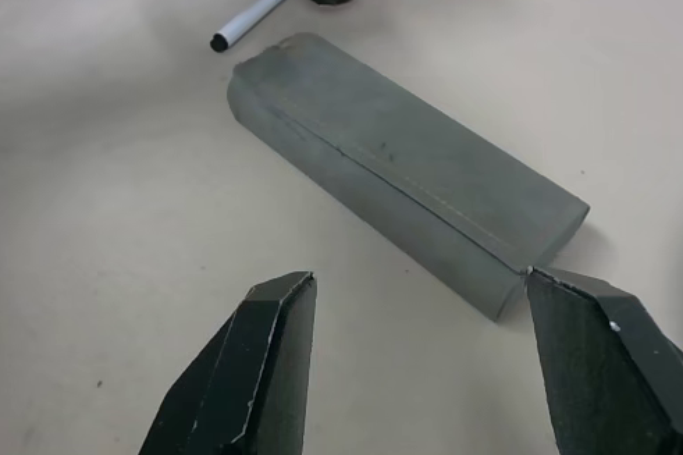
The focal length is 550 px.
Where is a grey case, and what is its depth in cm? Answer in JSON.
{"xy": [470, 212], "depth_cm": 19.2}
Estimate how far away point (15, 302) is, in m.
0.192
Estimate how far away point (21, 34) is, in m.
0.272
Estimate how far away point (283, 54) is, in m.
0.239
